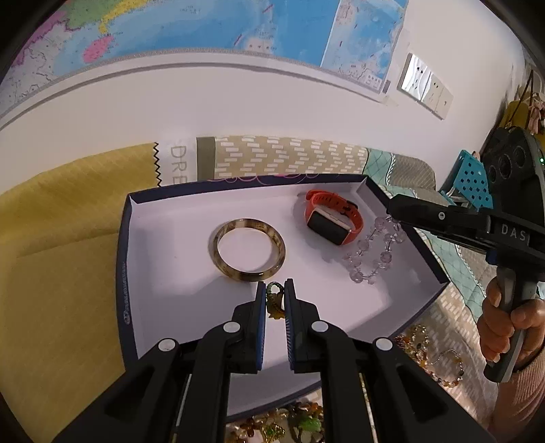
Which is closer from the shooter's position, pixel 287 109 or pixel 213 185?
pixel 213 185

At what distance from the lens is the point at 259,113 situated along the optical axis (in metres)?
0.24

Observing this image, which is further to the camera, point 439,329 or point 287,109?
point 287,109

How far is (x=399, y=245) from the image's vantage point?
23.5 cm

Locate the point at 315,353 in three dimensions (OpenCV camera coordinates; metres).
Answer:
(0.016, 0.044, 0.067)

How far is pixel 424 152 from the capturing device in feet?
1.43

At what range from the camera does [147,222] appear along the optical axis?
0.560 ft

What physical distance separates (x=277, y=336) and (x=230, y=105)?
0.826 feet

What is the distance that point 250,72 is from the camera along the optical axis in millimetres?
192

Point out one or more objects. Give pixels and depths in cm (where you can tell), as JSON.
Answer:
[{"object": "clear bead bracelet", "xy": [374, 250]}, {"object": "amber bangle", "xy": [247, 250]}, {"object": "orange smartwatch", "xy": [331, 222], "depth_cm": 19.7}, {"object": "yellow cushion", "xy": [61, 273]}]

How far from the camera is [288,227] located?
0.677 ft

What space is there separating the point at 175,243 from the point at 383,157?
0.40 meters

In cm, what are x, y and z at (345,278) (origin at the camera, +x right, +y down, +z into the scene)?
(6.7, 4.0, 18.4)

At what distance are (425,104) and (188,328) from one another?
56.7 cm

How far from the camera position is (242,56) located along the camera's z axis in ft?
0.57

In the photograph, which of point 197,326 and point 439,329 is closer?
point 197,326

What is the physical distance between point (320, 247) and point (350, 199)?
107 millimetres

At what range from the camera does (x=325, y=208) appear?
240 mm
